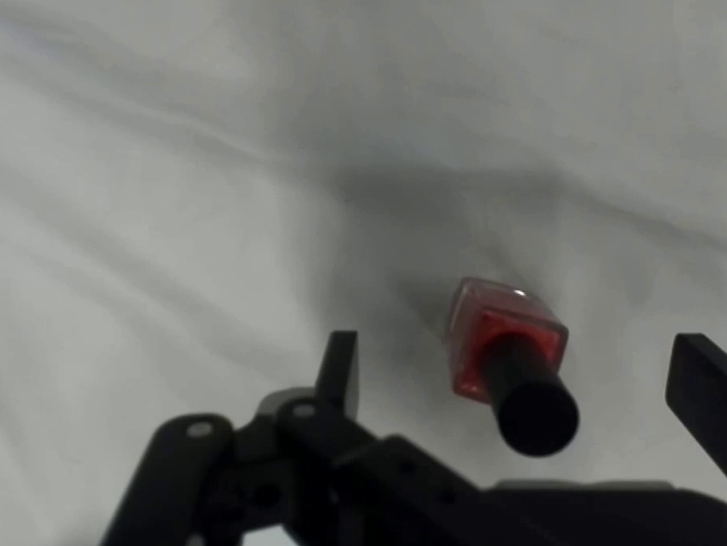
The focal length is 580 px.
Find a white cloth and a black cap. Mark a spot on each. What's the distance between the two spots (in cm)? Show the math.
White cloth: at (220, 165), depth ≈ 19.2 cm
Black cap: at (535, 410), depth ≈ 12.5 cm
Gap across the image ≈ 11.0 cm
Depth gap = 19.2 - 12.5 = 6.7 cm
Distance = √(gap across the image² + depth gap²) = √(11.0² + 6.7²) = 12.9 cm
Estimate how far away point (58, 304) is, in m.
0.203
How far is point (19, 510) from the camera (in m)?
0.220
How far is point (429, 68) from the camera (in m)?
0.185
